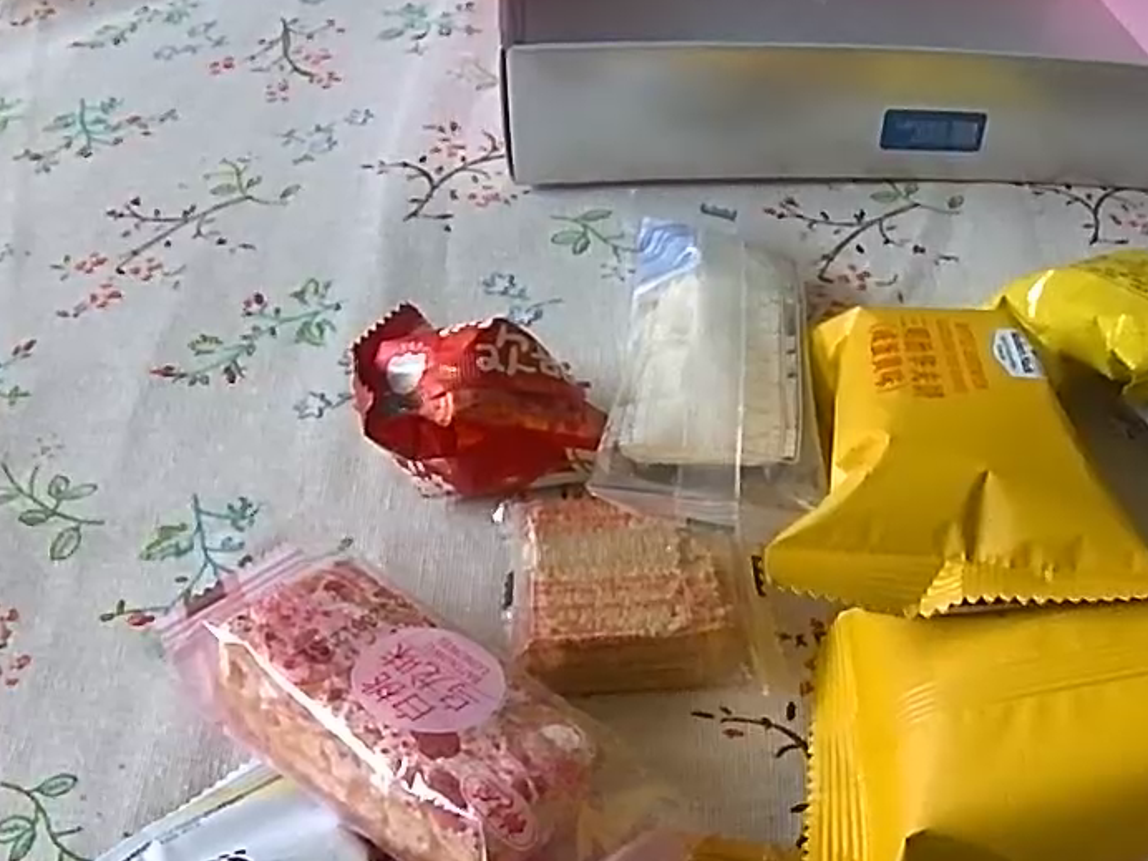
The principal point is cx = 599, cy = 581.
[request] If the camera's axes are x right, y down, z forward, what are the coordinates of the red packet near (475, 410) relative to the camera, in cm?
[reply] (-2.5, -3.8, 25.5)
